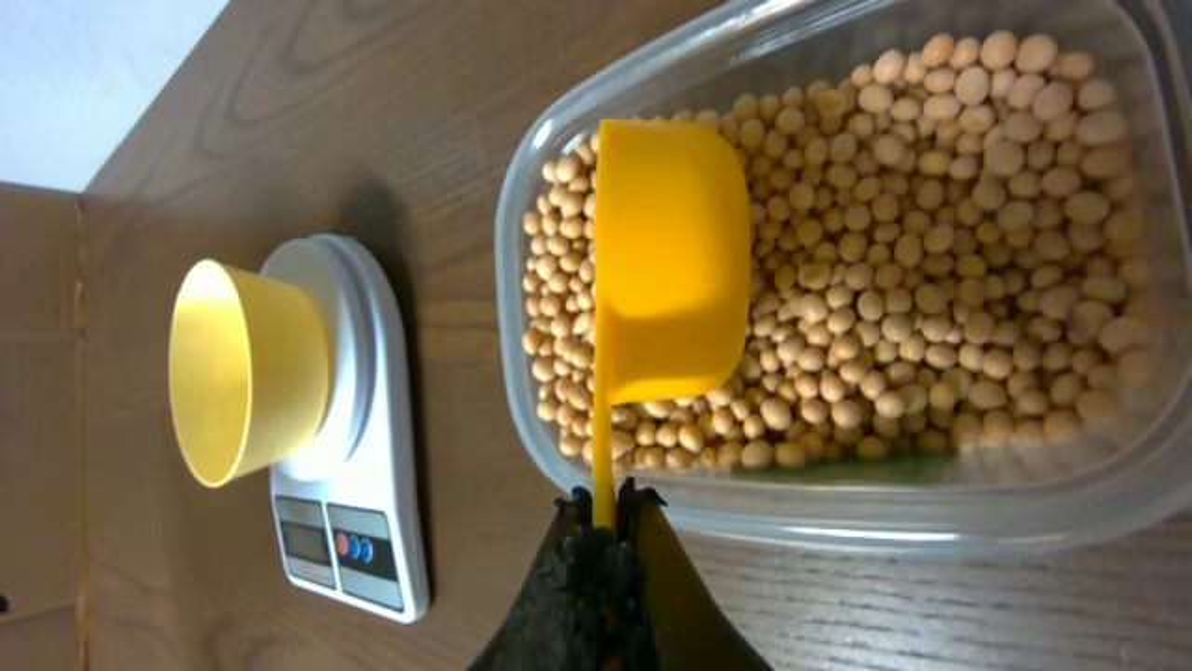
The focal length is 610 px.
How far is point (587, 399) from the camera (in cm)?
16.7
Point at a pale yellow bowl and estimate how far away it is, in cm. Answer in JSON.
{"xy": [250, 360], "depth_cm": 27.9}
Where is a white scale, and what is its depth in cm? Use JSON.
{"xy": [341, 485], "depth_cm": 34.5}
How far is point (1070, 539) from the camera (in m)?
0.096
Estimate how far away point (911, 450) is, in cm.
14.0
